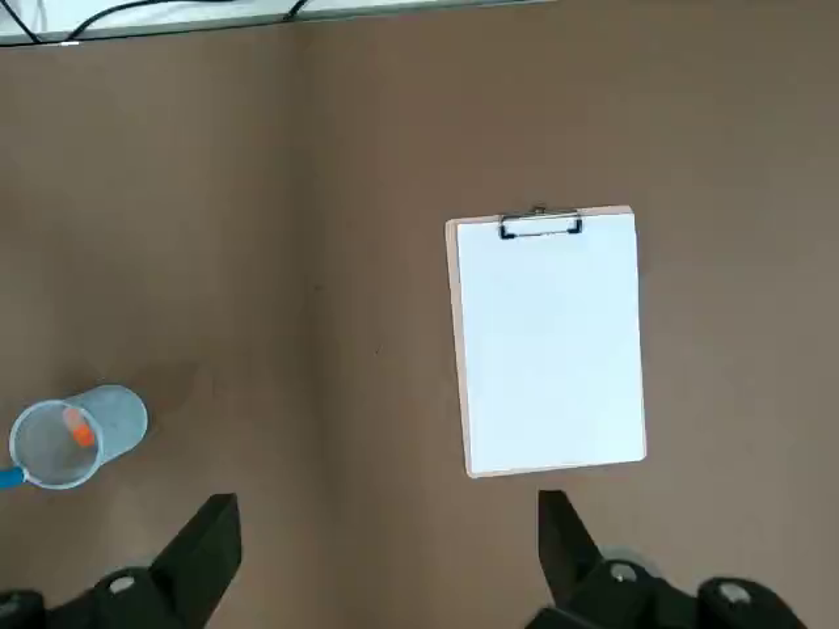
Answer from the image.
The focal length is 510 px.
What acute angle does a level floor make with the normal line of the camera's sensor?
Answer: 87 deg
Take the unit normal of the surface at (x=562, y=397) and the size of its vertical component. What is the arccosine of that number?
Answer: 1 deg
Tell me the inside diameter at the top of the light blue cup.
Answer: 83 mm
